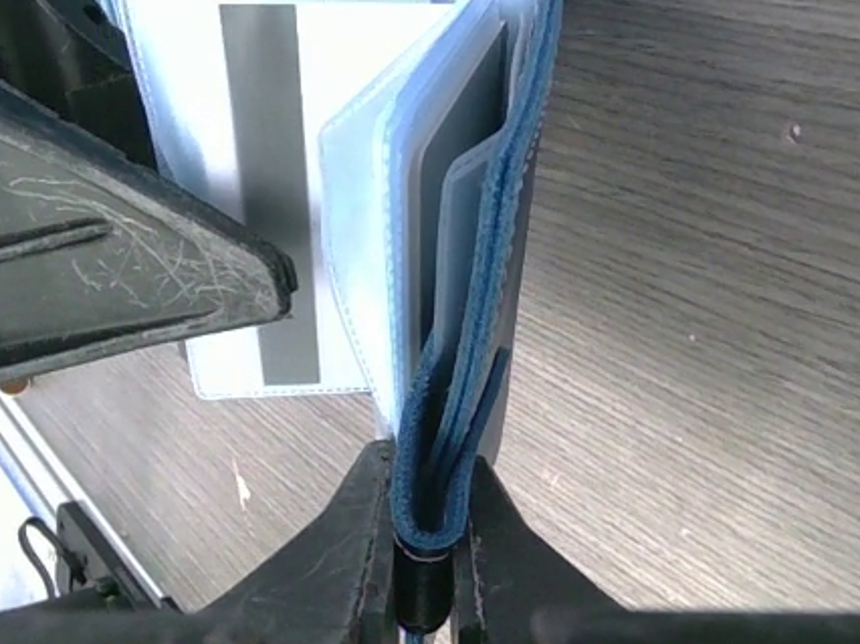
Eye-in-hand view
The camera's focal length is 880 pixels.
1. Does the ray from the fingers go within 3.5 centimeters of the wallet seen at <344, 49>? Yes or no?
no
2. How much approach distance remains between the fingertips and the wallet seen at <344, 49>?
about 0.05 meters
